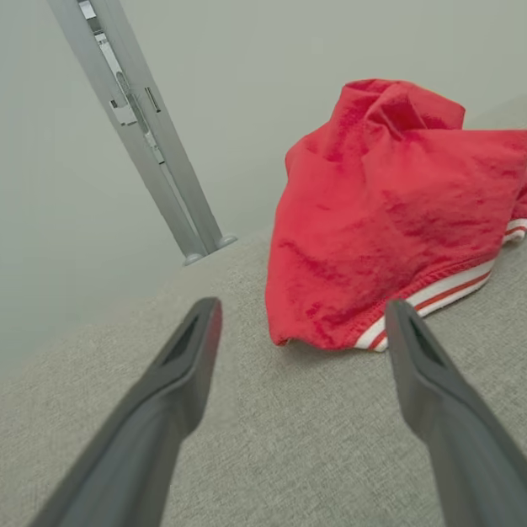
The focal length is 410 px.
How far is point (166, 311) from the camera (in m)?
0.344
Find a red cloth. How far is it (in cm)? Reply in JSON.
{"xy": [412, 192], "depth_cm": 23.2}
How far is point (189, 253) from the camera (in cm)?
72.5
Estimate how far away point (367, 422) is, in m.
0.200
